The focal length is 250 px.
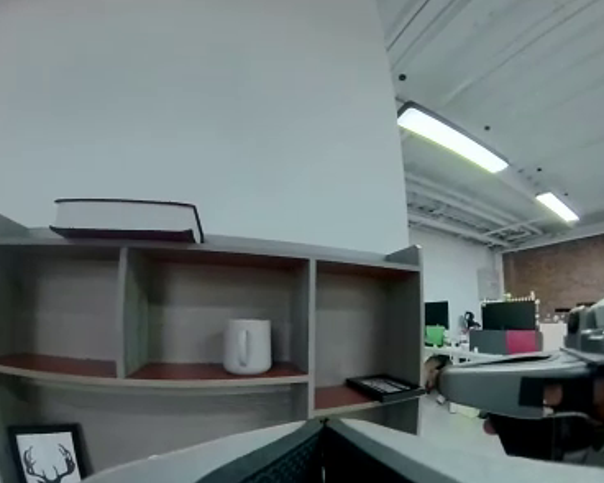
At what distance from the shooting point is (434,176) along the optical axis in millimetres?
2874

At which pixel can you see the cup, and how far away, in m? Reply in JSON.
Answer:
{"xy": [245, 345], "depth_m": 0.372}

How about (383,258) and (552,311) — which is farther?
(552,311)

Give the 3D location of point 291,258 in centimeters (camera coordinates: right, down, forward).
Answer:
(-1.9, 3.0, 43.8)

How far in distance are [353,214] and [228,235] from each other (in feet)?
1.024

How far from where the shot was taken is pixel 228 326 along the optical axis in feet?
1.298

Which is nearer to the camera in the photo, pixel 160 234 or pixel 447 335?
pixel 160 234

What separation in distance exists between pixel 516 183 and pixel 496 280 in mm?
2921

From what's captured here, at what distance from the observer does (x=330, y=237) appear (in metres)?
0.601

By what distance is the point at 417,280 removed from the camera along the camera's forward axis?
1.632 feet

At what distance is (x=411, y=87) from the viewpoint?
1.822 m

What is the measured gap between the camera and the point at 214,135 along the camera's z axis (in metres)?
0.588

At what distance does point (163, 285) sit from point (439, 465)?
533mm

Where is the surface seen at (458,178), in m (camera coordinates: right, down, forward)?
(1.934, -0.879, 2.823)

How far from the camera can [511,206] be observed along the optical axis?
3167mm

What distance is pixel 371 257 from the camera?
61.3 cm

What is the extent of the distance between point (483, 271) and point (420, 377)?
203.30 inches

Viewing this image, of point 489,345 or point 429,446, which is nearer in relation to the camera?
point 429,446
